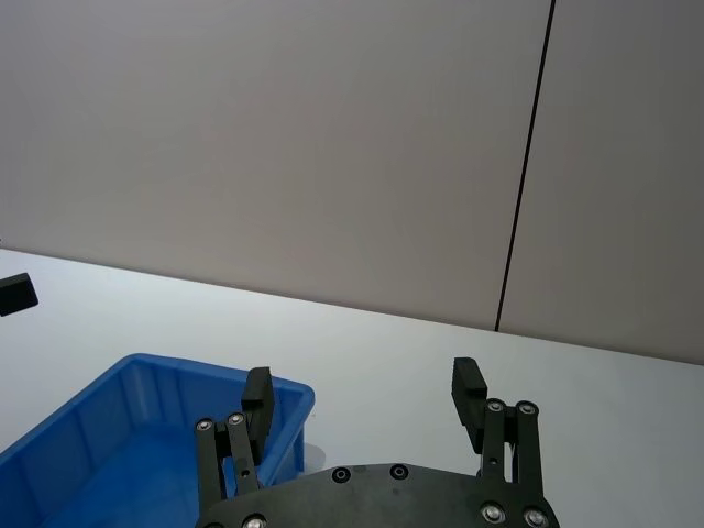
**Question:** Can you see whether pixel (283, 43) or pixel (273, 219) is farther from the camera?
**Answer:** pixel (273, 219)

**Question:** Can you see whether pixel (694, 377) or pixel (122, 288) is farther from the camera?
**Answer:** pixel (122, 288)

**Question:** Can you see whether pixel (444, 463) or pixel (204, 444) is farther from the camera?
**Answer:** pixel (444, 463)

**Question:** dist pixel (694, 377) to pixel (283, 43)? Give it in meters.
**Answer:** 0.598 meters

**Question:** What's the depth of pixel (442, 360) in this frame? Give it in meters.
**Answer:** 0.497 meters

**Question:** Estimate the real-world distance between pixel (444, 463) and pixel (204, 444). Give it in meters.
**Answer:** 0.291 meters

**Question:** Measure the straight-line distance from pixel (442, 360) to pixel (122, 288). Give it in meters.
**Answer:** 0.470 meters

